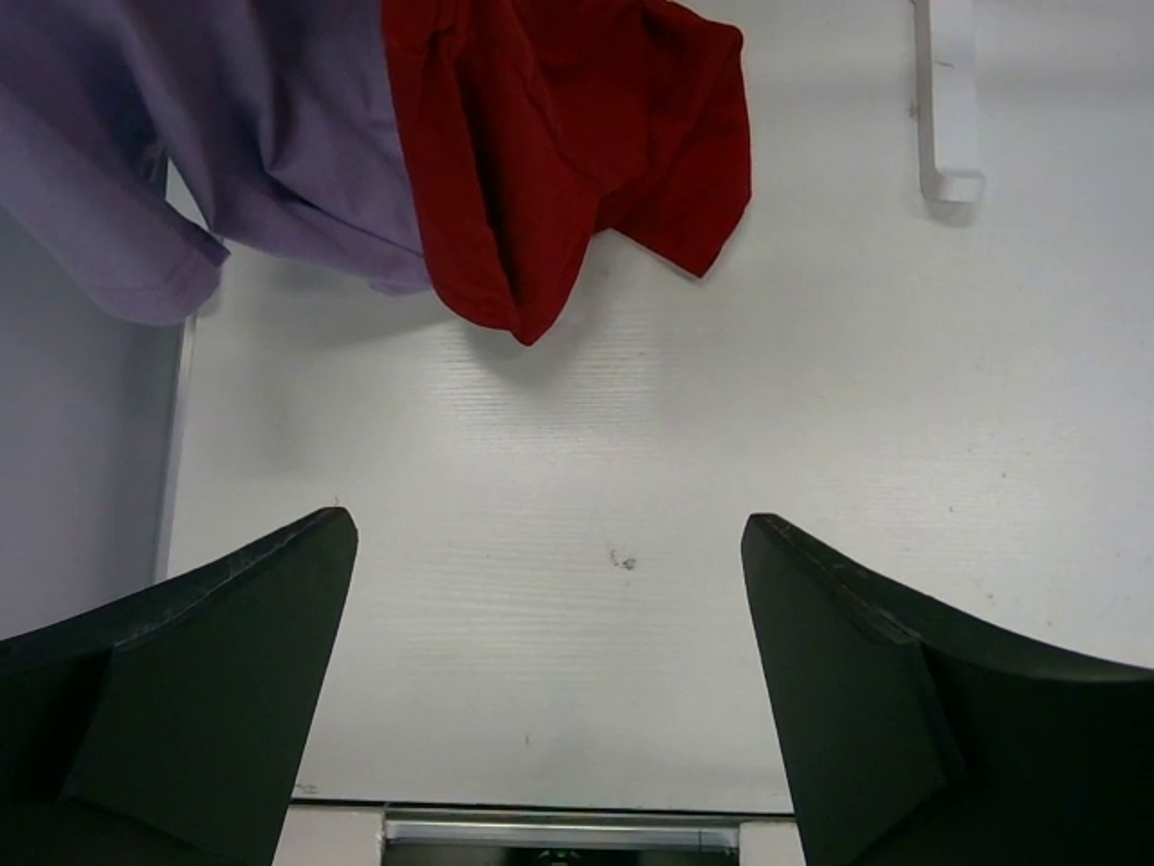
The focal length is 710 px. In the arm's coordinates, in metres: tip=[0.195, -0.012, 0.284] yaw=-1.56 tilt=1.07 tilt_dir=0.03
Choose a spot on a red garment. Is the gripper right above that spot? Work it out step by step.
Red garment: pixel (507, 118)
Where the gripper would land: (576, 560)
Error right in the image ≈ -0.021 m
Error up in the image ≈ 0.156 m
Image right, in the arm's axes = (cos(yaw), sin(yaw)) = (cos(-1.56), sin(-1.56)) = (0.011, -1.000)
Image up, in the arm's axes = (-sin(yaw), cos(yaw)) = (1.000, 0.011)
Move = error right · image right + error up · image up = -0.021 · (0.011, -1.000) + 0.156 · (1.000, 0.011) = (0.156, 0.023) m
Target = tip + move = (0.195, -0.012) + (0.156, 0.023) = (0.351, 0.011) m
Length of the move = √(0.156² + 0.023²) = 0.158 m
Lined up (within 0.02 m)? 0.158 ≥ 0.02, so no
